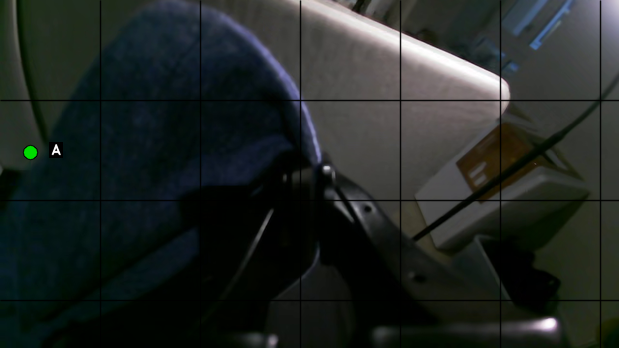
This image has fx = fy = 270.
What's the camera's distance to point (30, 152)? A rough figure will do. Approx. 0.45 m
